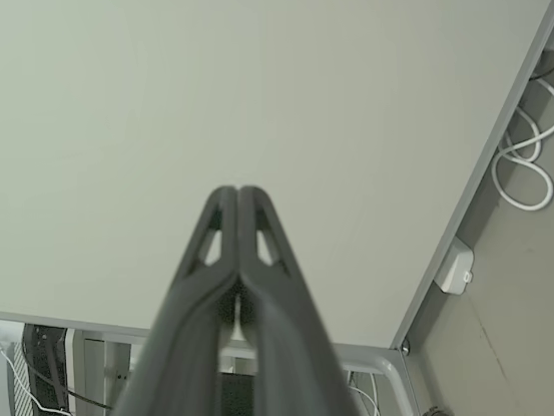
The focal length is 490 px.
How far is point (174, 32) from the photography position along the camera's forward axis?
0.66 metres

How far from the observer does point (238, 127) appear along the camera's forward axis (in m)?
0.75

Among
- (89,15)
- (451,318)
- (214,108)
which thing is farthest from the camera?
(451,318)

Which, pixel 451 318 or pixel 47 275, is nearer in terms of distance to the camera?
pixel 47 275

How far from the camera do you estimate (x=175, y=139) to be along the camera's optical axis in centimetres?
75.1

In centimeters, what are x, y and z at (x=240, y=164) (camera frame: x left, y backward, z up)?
(6.1, -78.6, 7.0)

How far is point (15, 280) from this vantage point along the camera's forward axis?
35.27 inches

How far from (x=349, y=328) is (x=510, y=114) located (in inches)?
20.25

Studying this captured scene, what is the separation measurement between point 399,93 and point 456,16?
12.9 centimetres

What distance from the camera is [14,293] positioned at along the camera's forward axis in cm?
91.4

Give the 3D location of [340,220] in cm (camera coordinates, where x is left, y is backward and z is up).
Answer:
(-10.6, -86.6, -2.0)

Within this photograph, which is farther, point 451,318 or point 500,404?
point 451,318

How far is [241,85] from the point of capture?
27.87 inches

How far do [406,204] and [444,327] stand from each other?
315mm

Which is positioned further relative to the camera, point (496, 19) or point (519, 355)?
point (519, 355)

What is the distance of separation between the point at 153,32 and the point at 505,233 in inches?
25.83

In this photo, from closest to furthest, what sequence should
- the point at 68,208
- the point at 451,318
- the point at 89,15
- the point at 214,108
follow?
the point at 89,15, the point at 214,108, the point at 68,208, the point at 451,318

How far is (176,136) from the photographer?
0.75 metres

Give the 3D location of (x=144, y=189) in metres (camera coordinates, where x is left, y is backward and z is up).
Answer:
(0.223, -0.802, 0.030)

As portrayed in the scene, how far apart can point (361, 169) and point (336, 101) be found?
5.17 inches

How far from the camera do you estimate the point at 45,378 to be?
3.615 ft

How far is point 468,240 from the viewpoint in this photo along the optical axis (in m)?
0.96

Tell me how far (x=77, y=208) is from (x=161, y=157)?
0.591 feet
